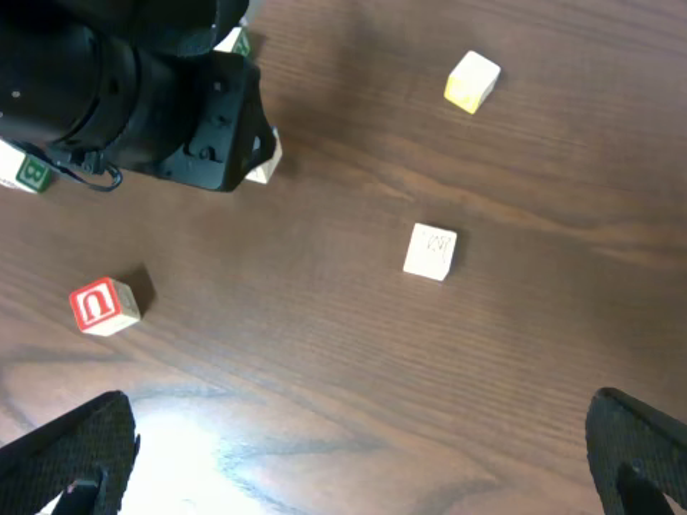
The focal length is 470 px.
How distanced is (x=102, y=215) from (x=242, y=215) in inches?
4.51

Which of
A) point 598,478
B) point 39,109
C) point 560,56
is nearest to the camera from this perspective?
point 598,478

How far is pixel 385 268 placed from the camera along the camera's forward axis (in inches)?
13.86

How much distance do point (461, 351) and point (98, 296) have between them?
25.9cm

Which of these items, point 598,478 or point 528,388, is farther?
point 528,388

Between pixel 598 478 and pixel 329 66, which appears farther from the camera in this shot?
pixel 329 66

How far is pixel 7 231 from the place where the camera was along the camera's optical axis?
377 millimetres

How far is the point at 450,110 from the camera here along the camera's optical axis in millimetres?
385

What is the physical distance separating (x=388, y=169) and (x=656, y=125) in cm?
22.4

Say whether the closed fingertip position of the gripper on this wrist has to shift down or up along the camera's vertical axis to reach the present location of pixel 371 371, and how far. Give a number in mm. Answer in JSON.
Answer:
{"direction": "down", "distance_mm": 47}

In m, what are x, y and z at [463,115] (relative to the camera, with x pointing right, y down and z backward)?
(0.100, -0.118, -0.383)

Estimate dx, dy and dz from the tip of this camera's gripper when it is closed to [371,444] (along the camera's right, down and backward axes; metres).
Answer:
(0.018, 0.094, -0.224)

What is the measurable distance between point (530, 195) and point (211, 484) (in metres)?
0.316

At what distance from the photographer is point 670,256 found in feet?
1.124

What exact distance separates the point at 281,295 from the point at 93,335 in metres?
0.144

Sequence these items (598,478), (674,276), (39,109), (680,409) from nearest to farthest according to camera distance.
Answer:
(598,478) < (39,109) < (680,409) < (674,276)

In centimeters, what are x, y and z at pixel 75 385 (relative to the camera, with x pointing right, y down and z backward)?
(-19.6, 9.4, -34.2)

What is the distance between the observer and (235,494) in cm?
31.6

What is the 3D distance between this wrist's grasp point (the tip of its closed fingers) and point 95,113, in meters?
0.155

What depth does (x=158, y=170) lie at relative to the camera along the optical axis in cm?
23.2

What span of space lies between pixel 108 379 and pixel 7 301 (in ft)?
0.347

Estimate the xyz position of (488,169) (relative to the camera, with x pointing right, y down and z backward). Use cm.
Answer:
(11.7, -7.1, -36.9)

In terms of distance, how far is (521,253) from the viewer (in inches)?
13.74

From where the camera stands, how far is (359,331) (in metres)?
0.341

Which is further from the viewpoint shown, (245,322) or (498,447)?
(245,322)

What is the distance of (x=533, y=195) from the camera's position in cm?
36.1

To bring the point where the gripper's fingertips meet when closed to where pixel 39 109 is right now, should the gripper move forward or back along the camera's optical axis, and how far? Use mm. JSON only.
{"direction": "forward", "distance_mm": 65}
